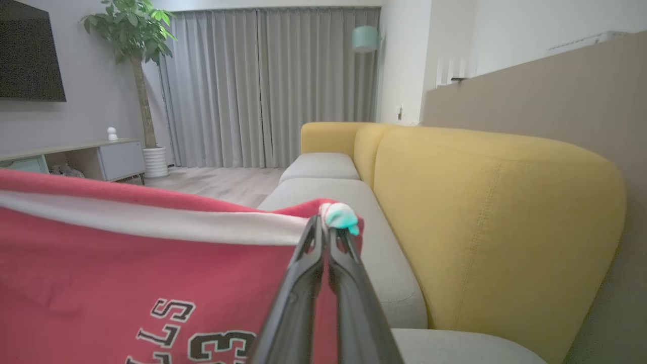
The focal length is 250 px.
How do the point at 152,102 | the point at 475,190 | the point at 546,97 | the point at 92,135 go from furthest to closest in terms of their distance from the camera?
the point at 152,102
the point at 92,135
the point at 546,97
the point at 475,190

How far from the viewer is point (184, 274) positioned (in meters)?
0.146

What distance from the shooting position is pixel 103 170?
7.147 ft

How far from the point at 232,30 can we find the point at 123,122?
68.77 inches

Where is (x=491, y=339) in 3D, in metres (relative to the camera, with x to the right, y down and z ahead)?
(0.292, 0.241, 0.427)

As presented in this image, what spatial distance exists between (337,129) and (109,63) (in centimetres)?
252.3

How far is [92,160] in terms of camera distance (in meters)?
2.146

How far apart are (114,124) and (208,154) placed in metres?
1.142

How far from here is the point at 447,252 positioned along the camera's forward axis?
539 mm

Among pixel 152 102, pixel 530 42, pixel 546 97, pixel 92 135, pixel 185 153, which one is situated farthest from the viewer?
pixel 185 153

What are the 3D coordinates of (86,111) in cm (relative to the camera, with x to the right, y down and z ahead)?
(-230.1, -87.5, 231.8)

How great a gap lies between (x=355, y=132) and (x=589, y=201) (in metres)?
2.313

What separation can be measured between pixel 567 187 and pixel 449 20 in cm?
150.8

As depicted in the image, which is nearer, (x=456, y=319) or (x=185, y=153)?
(x=456, y=319)

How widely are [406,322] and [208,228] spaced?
53.8cm

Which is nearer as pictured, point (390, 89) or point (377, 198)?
point (377, 198)

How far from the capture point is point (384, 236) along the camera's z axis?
80.4 cm

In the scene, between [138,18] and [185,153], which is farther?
[185,153]

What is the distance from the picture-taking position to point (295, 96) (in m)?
3.356

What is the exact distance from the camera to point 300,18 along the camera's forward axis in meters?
3.081

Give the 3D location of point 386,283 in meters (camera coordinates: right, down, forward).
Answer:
(0.150, 0.193, 0.593)

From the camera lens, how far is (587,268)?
44.7 cm

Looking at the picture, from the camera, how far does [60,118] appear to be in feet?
6.836
